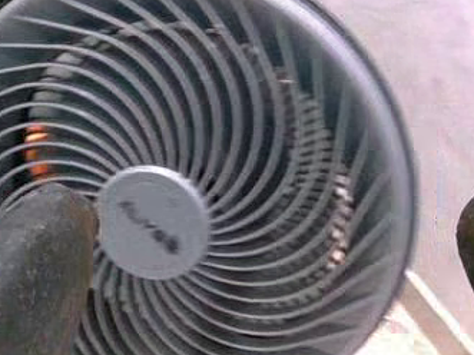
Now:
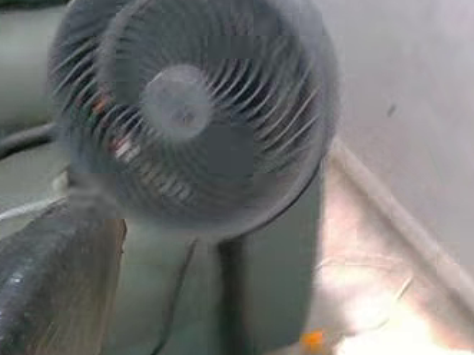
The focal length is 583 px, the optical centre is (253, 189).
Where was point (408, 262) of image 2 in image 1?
[412, 323]
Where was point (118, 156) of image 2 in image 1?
hidden
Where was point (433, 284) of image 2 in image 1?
[442, 349]
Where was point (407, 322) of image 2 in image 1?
out of view
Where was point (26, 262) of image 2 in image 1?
on the gripper
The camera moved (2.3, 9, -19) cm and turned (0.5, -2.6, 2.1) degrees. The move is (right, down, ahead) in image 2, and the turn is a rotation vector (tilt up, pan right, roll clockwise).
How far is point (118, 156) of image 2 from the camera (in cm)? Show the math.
Match in image 1: hidden, so can't triangulate
Estimated depth ~ 52.1 cm
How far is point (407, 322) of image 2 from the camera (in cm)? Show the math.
Match in image 1: out of view, so can't triangulate
Estimated depth ~ 120.2 cm
